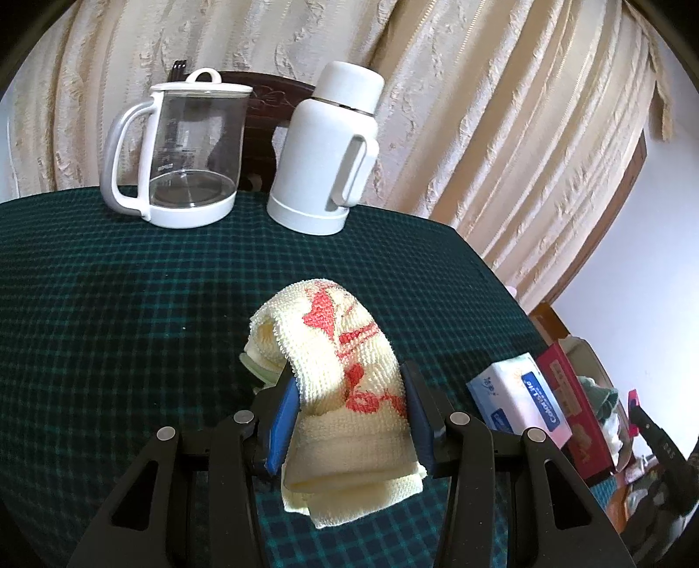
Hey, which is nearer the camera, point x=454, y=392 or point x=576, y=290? Point x=454, y=392, I think.
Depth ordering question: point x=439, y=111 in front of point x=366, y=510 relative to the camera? no
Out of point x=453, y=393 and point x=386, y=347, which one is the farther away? I think point x=453, y=393.
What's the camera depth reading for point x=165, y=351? It's about 178 millimetres away.
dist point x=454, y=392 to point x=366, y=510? About 204 millimetres, straight-line.
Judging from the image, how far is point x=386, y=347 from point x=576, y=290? Roughly 2741 millimetres.
